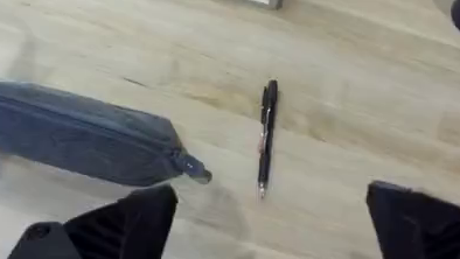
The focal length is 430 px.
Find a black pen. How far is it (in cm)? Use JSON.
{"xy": [270, 98], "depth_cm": 50.0}
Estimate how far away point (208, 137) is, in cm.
49.0
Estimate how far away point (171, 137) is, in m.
0.446
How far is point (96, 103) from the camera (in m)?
0.421
